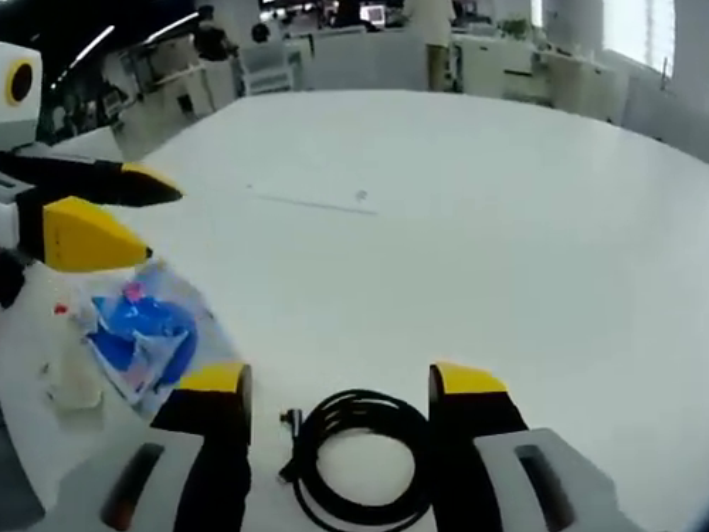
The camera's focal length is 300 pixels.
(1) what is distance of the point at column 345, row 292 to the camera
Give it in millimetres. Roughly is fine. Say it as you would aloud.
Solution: Three hundred four millimetres
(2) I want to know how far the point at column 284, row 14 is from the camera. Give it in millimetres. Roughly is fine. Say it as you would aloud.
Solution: Two thousand four hundred seventy-three millimetres
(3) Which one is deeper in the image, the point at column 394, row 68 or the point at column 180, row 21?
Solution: The point at column 180, row 21
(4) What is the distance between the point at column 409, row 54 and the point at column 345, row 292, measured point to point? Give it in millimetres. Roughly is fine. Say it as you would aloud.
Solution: Nine hundred seventy-seven millimetres
